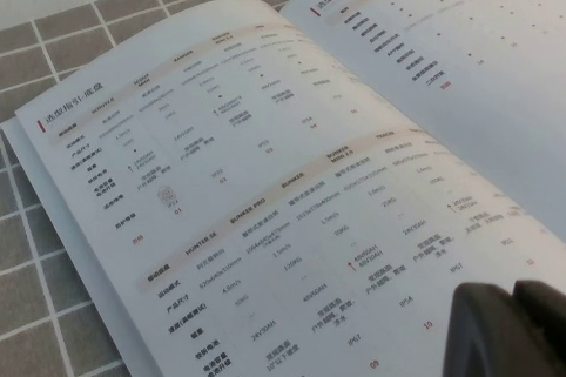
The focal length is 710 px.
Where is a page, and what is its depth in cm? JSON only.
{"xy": [283, 235], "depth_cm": 34.4}
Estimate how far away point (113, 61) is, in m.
0.450
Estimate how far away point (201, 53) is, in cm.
43.7
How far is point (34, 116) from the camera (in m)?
0.443
